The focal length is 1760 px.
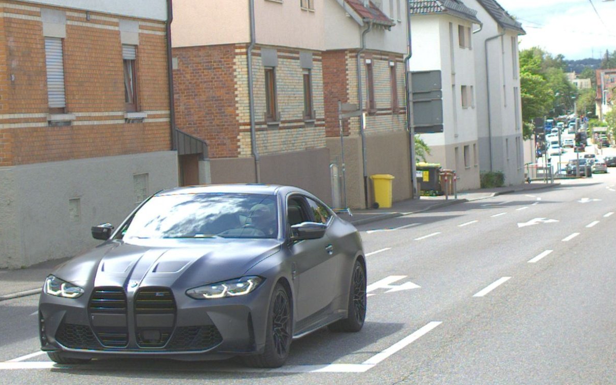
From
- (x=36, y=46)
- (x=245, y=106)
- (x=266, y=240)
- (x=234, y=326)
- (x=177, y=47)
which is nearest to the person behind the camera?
(x=234, y=326)

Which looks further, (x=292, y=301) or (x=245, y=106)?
(x=245, y=106)

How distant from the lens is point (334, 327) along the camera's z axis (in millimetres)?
15039

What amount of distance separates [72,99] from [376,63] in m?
26.5

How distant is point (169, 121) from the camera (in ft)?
116

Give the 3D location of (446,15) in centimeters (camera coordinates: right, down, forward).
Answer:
(601, -765, 7710)

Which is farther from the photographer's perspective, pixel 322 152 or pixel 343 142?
pixel 343 142

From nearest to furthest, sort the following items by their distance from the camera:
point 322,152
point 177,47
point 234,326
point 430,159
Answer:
point 234,326 → point 177,47 → point 322,152 → point 430,159

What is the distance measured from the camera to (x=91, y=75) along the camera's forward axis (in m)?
31.2

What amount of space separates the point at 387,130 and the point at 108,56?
26.6 meters

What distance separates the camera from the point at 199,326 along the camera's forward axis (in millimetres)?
13035

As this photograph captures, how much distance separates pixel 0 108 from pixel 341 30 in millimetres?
28437

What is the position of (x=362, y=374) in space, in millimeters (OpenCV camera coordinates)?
(409, 1356, 13251)

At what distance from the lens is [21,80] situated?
2822 cm

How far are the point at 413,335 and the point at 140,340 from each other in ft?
12.3

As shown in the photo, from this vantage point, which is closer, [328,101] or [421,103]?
[328,101]

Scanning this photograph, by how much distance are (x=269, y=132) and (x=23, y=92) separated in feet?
49.9

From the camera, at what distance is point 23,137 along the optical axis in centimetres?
2825

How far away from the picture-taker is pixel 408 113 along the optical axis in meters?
62.0

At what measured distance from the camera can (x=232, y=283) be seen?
43.3 feet

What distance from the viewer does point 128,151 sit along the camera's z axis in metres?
33.0

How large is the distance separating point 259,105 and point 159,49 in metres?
8.16

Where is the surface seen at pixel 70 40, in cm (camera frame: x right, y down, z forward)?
(-412, -261, 3039)
